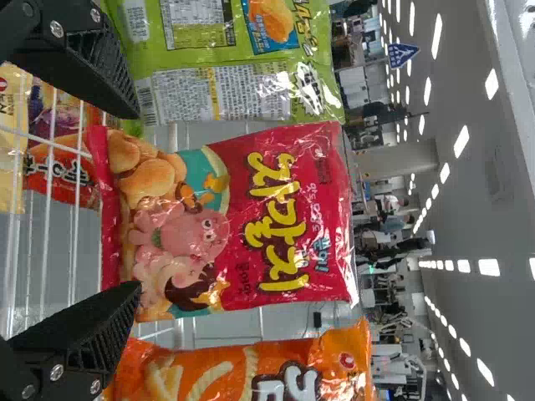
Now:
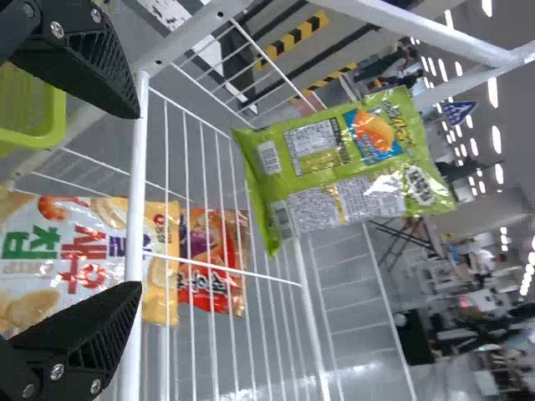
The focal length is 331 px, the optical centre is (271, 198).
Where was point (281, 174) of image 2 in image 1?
[148, 43]
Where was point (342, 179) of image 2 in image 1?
[223, 64]
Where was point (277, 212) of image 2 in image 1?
[140, 92]
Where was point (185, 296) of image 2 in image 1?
[35, 184]
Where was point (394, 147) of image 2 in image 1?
[291, 39]
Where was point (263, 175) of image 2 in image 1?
[128, 42]
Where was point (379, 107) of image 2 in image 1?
out of view
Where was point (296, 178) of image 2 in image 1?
[166, 52]
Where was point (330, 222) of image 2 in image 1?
[201, 114]
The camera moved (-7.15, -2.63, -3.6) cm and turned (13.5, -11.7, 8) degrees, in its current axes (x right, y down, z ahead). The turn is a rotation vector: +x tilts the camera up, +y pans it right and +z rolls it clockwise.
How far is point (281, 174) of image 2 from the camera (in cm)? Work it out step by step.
Match in image 1: (148, 43)
Lens distortion: small
Without the rotation = (148, 43) rotated by (-13.5, 11.7, -8) degrees = (214, 147)
Shift in x = 214 − 281 = -67 px
Pixels from centre = 214 − 271 = -57 px
Depth = (focal length × move right − pixels from centre × move ahead) / shift = (331 × (-7.15) − (-57) × (-3.6)) / (-67) = (-2366.65 − 205.2) / (-67) = -2571.85 / (-67) = 38.4 cm
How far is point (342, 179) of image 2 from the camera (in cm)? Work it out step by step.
Match in image 1: (223, 64)
Lens distortion: small
Without the rotation = (223, 64) rotated by (-13.5, 11.7, -8) degrees = (280, 152)
Shift in x = 280 − 342 = -62 px
Pixels from centre = 280 − 271 = 9 px
Depth = (focal length × move right − pixels from centre × move ahead) / shift = (331 × (-7.15) − 9 × (-3.6)) / (-62) = (-2366.65 − (-32.4)) / (-62) = -2334.25 / (-62) = 37.6 cm
